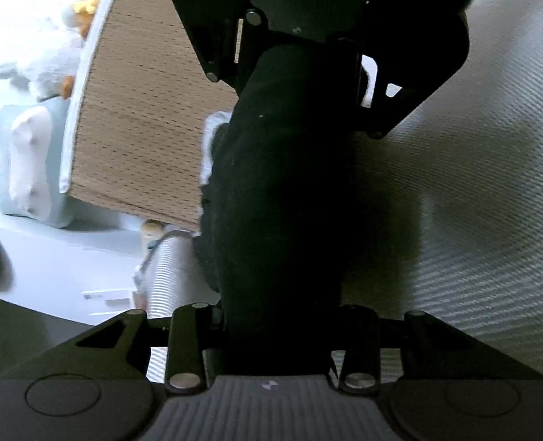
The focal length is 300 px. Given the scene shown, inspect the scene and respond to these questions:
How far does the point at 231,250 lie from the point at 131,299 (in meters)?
0.569

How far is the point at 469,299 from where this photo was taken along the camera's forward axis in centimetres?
12.7

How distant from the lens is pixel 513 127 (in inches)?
4.47

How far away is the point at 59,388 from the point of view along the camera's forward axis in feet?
0.150

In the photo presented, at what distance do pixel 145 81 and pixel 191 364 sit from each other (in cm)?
50.4

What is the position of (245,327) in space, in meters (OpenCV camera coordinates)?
(-0.009, 0.037, 0.097)

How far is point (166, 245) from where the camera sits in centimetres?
46.2

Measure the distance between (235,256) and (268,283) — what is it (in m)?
0.015

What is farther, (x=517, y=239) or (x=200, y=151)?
(x=200, y=151)

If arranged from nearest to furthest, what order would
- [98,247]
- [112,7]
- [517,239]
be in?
[517,239] → [112,7] → [98,247]

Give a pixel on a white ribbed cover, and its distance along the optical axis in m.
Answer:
[499,194], 0.121 m

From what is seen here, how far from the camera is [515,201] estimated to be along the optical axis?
4.35 inches

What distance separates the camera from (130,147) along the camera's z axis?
18.71 inches

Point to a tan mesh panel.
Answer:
[139,114]

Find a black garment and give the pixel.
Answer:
(279, 194)

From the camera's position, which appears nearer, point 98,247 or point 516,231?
point 516,231

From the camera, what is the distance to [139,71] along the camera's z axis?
16.89 inches

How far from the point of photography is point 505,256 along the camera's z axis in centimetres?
11.2

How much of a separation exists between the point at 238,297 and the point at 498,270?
0.412ft

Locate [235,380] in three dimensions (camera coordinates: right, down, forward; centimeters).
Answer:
(-0.8, 3.7, 6.1)
